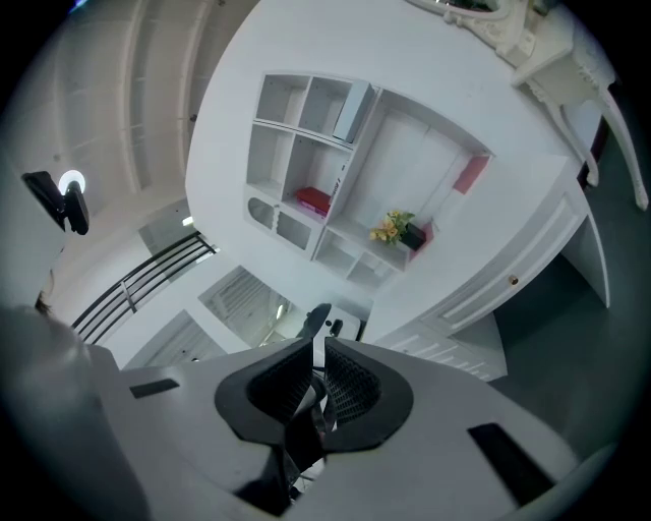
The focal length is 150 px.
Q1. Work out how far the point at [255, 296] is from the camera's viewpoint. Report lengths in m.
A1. 3.002 m

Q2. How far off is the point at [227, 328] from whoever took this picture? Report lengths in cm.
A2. 165.9 cm

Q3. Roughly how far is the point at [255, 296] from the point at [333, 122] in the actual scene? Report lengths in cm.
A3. 312.5 cm

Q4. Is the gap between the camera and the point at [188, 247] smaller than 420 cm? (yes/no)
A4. yes

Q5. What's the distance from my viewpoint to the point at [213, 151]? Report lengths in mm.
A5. 1257 mm

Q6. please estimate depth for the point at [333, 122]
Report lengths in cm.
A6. 72.8 cm

